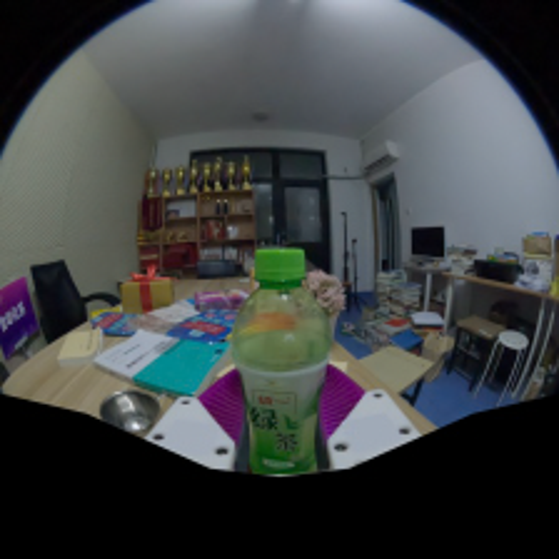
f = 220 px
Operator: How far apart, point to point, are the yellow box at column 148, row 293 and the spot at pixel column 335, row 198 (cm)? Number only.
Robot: 353.9
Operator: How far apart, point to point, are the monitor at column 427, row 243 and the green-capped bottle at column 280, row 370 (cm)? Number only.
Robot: 275.6
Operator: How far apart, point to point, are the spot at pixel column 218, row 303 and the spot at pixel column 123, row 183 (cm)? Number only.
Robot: 258.7
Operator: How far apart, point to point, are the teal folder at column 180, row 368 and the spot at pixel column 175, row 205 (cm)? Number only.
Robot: 317.7
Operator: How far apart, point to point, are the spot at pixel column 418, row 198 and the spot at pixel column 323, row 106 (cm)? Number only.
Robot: 186.7
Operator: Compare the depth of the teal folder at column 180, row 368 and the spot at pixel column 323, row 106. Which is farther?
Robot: spot at pixel column 323, row 106
